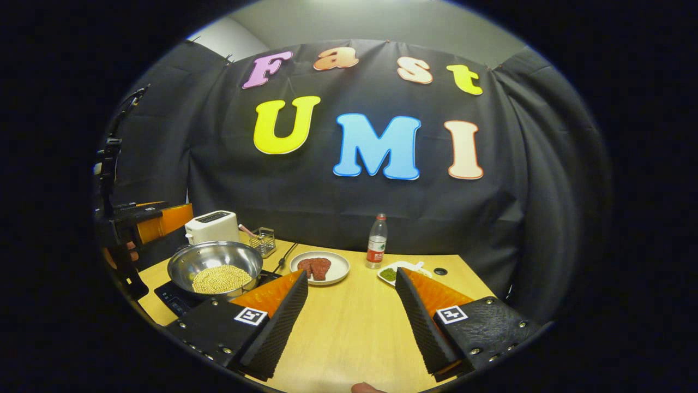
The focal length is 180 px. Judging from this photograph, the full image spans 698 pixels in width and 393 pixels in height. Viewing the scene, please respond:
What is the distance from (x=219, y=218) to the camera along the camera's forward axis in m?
0.484

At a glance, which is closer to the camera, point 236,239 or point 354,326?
point 354,326

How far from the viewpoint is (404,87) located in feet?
2.056

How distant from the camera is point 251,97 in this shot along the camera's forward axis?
27.06 inches

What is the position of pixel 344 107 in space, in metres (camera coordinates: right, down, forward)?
(-0.023, -0.467, 0.672)

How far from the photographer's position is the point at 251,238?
56.4cm

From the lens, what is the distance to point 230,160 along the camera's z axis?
0.721 meters

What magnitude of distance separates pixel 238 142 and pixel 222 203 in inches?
14.73

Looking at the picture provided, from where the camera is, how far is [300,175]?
2.350 ft

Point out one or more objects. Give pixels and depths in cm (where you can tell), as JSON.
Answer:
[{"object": "steel pot", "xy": [215, 267], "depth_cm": 35.4}, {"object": "induction cooktop", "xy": [174, 298]}]

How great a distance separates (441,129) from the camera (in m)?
0.618

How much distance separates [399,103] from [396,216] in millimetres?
565

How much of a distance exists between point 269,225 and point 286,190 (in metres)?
0.213

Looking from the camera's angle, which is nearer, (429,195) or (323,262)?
(323,262)

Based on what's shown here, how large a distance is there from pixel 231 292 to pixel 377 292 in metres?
0.388

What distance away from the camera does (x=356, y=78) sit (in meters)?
0.651

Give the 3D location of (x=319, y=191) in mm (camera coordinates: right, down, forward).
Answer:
(-128, -43, 716)

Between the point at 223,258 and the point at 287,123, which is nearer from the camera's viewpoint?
the point at 223,258
